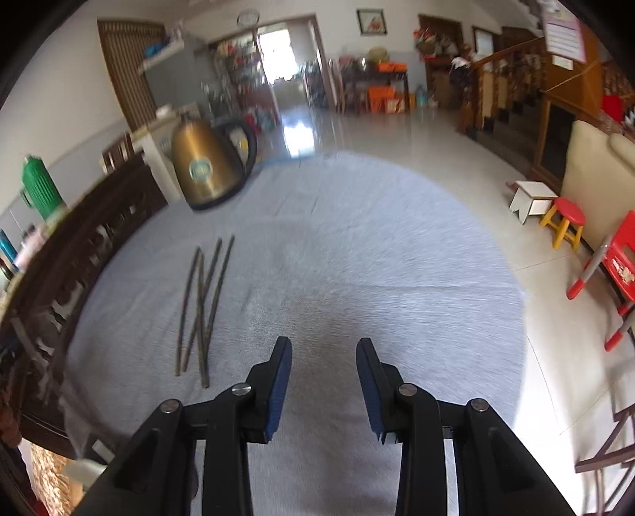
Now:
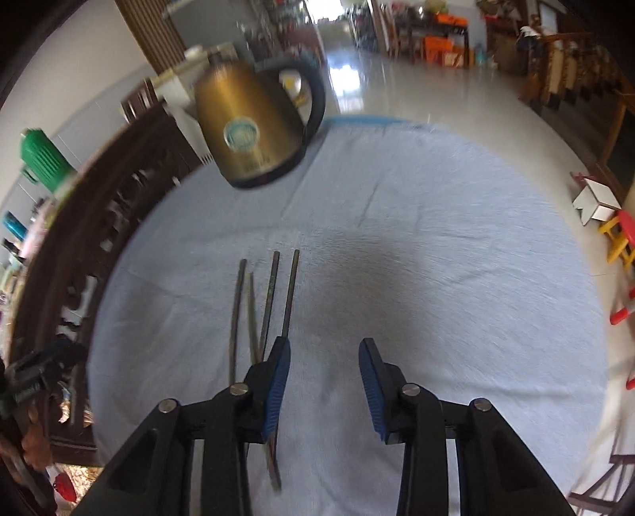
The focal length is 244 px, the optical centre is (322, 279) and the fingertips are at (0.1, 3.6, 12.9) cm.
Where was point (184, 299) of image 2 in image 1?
[152, 281]
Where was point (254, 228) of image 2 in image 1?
[207, 230]
